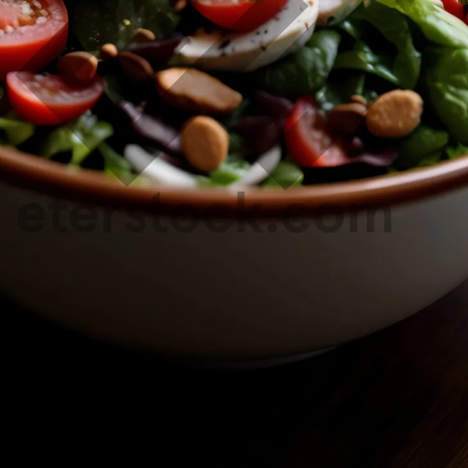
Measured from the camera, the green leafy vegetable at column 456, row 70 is 34.1 cm away.
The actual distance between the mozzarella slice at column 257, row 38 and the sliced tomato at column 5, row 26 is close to 6.5 cm.
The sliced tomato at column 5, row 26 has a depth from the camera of 34.0 cm.
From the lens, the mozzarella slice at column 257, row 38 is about 33.4 cm away.
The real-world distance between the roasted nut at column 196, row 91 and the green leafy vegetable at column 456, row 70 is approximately 6.9 cm.
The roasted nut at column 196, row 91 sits 32.9 cm from the camera.
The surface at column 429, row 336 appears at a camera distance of 35.7 cm.
